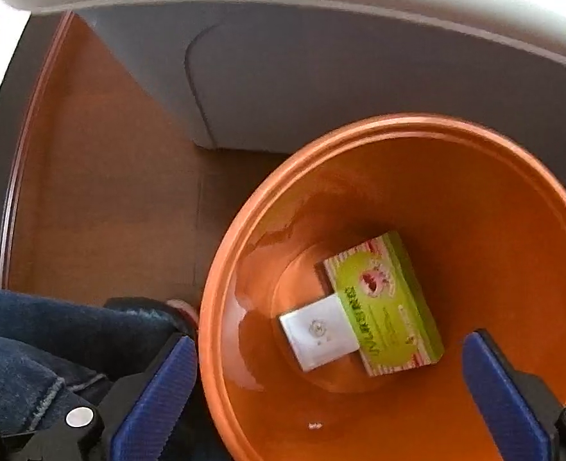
Depth reading at the bucket @ [534, 281] (cm)? Roughly is fine. Spell it out.
=> twenty-four centimetres
Depth reading at the spot at [525, 311] (cm)? Roughly is fine. Spell it out.
=> twenty-five centimetres
Depth reading at the spot at [226, 212] (cm)? Roughly is fine. Spell it out.
=> forty-seven centimetres
Depth reading at the spot at [88, 126] (cm)? Roughly is fine. Spell it out.
=> forty-nine centimetres
Depth reading at the spot at [296, 194] (cm)? Roughly is fine. Spell it out.
=> twenty centimetres
Depth reading at the spot at [475, 110] (cm)? Roughly is fine. Spell it out.
=> twenty-seven centimetres
What is the distance between the camera and the spot at [87, 260] (cm)? Roughly is fine. Spell it out.
=> forty-six centimetres
If I'm looking through this camera, how far away is the spot at [173, 91] (cm)? Roughly is fine. Spell it out.
=> twenty-nine centimetres
